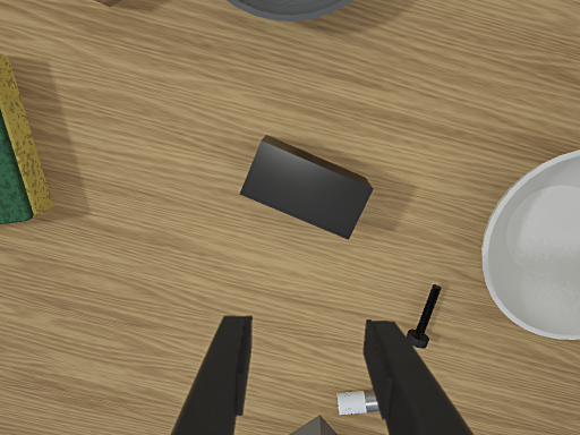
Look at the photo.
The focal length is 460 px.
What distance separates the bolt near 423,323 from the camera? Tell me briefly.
Its depth is about 298 mm.

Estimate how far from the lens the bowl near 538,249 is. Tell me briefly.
The bowl near 538,249 sits about 288 mm away.

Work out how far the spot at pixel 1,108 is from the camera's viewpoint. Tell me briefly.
It's about 256 mm away.

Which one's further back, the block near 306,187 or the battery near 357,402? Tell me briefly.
My answer is the battery.

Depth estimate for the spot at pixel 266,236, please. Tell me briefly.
The spot at pixel 266,236 sits about 295 mm away.

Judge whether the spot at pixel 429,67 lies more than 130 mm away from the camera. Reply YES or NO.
YES.

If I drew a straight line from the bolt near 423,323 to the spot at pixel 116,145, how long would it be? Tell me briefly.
Close to 225 mm.

